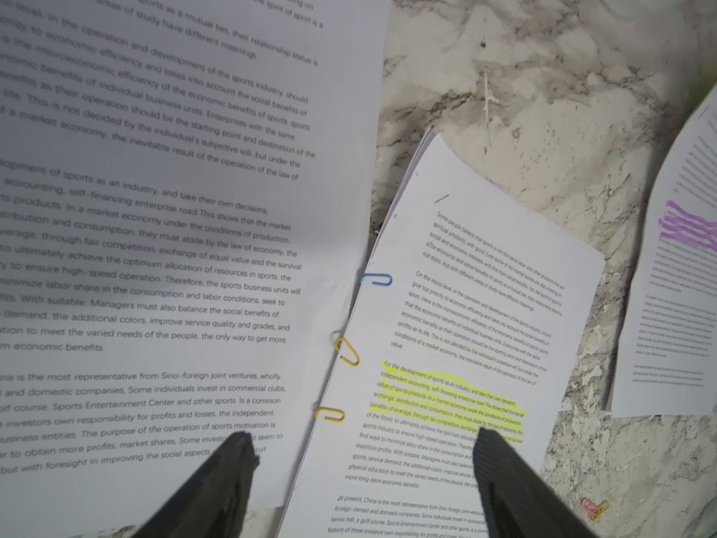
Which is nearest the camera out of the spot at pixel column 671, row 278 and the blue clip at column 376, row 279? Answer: the blue clip at column 376, row 279
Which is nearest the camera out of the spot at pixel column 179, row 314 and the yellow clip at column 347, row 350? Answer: the spot at pixel column 179, row 314
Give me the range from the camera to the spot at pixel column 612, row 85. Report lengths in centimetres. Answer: about 24.8 cm
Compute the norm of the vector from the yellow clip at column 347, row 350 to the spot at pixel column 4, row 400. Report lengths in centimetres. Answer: about 15.4 cm
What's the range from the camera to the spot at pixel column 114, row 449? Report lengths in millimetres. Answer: about 142 mm
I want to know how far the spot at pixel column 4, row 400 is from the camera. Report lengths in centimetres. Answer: about 12.6 cm
